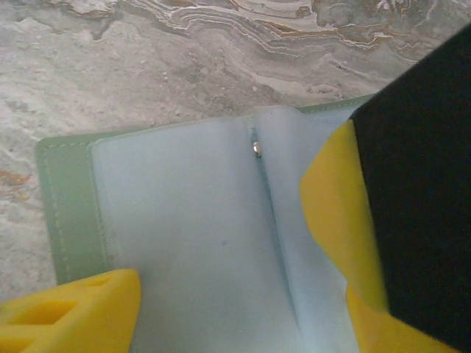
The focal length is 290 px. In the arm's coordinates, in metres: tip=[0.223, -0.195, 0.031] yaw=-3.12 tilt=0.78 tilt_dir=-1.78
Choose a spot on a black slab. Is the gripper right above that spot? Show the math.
Black slab: pixel (420, 206)
Spot straight below the gripper: (233, 283)
Offset right in the image ≈ 0.014 m
Offset up in the image ≈ 0.014 m
Image right, in the arm's axes = (cos(yaw), sin(yaw)) = (cos(-3.12), sin(-3.12)) = (-1.000, -0.022)
Image up, in the arm's axes = (-sin(yaw), cos(yaw)) = (0.022, -1.000)
Move = offset right × image right + offset up × image up = 0.014 × (-1.000, -0.022) + 0.014 × (0.022, -1.000) = (-0.014, -0.014) m
New position = tip + move = (0.223, -0.195) + (-0.014, -0.014) = (0.209, -0.209) m
Distance to move = √((-0.014)² + (-0.014)²) = 0.01980 m
Lined up (within 0.02 m)? 0.01980 < 0.02, so yes
